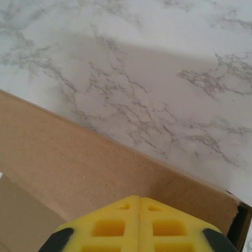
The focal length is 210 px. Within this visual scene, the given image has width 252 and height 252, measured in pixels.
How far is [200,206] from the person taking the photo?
0.087m

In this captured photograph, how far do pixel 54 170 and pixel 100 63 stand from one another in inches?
9.89

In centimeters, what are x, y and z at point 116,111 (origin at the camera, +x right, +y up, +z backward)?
(-1.3, 2.1, -30.5)

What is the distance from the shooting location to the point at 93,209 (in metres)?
0.109

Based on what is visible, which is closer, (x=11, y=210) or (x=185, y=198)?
(x=185, y=198)

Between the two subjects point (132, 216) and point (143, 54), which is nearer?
point (132, 216)

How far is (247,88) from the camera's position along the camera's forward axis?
0.243 metres

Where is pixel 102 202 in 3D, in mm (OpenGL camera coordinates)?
(-12, -40, -108)

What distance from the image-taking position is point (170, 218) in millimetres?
70

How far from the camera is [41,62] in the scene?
0.399 m

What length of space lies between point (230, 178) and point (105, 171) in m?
0.174

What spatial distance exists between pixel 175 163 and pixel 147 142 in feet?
0.151

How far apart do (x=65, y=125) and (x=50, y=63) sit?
0.297 metres

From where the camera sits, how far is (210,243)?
55 millimetres

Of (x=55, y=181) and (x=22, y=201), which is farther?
(x=22, y=201)

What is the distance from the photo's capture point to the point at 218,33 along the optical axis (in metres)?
0.277

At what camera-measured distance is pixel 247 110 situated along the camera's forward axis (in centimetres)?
23.6
